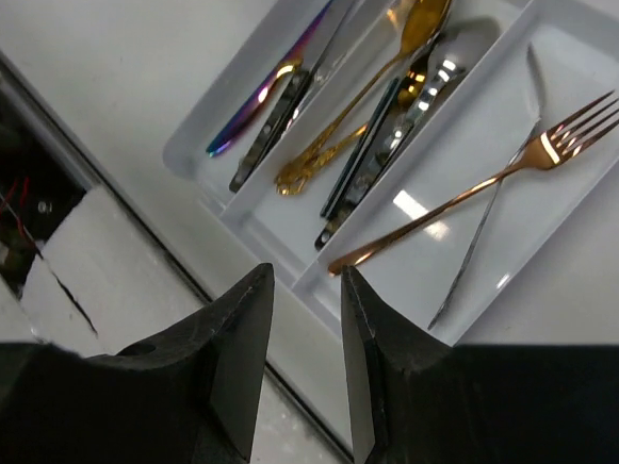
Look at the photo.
Question: Measure how much further back the surface at x=116, y=213 is relative to the gold spoon @ x=425, y=14. Answer in inches.
Answer: Around 4 inches deeper.

Question: What's the range from the camera to the surface at x=1, y=179 in inches?
Answer: It's about 17 inches away.

Question: So how much further back is the iridescent purple knife @ x=265, y=95 than the copper fork @ x=503, y=177, then in inches?
Answer: Roughly 3 inches.

Question: closer to camera: the surface at x=79, y=53 or the surface at x=595, y=100?
Answer: The closer one is the surface at x=595, y=100.

Question: From the camera, how far is the surface at x=132, y=359 in inches?
Answer: 3 inches.

Question: The surface at x=476, y=316 is less than 6 inches from camera, true? (yes/no)
Answer: No

